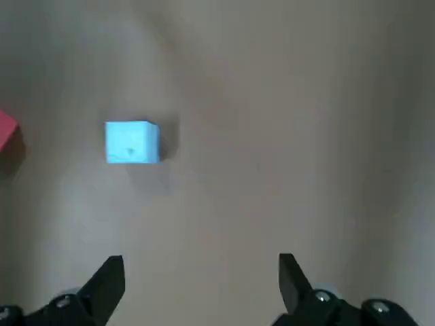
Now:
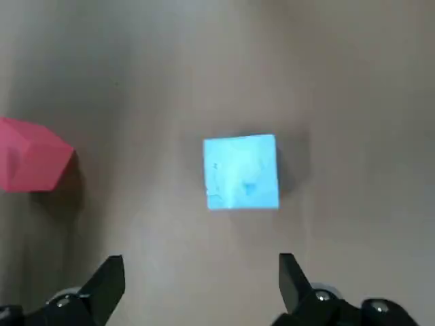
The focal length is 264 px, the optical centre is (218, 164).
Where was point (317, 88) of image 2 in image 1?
[183, 92]
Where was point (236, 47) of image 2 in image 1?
[136, 60]
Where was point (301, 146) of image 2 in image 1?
[172, 127]
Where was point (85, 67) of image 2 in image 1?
[25, 59]
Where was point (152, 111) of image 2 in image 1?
[77, 97]
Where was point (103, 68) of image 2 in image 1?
[40, 61]
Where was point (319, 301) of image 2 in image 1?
on the gripper
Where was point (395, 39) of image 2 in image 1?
[228, 67]
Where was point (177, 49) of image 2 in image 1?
[96, 56]
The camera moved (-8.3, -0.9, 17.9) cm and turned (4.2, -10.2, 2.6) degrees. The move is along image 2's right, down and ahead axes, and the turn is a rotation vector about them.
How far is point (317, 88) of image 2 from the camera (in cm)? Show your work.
In image 1: (183, 92)
Lens distortion: small
With the camera's turn undone = (183, 92) rotated by (-4.2, 10.2, -2.6) degrees = (228, 114)
Shift in x = 228 − 317 = -89 px
Pixels from centre = 228 − 218 = 10 px
Depth = (focal length × move right − pixels from centre × move ahead) ÷ shift = (264 × (-8.3) − 10 × 17.9) ÷ (-89) = (-2191.2 − 179) ÷ (-89) = -2370.2 ÷ (-89) = 26.6 cm
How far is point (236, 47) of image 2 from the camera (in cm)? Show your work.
In image 1: (136, 60)
Lens distortion: small
With the camera's turn undone = (136, 60) rotated by (-4.2, 10.2, -2.6) degrees = (183, 88)
Shift in x = 183 − 236 = -53 px
Pixels from centre = 183 − 218 = -35 px
Depth = (focal length × move right − pixels from centre × move ahead) ÷ shift = (264 × (-8.3) − (-35) × 17.9) ÷ (-53) = (-2191.2 − (-626.5)) ÷ (-53) = -1564.7 ÷ (-53) = 29.5 cm
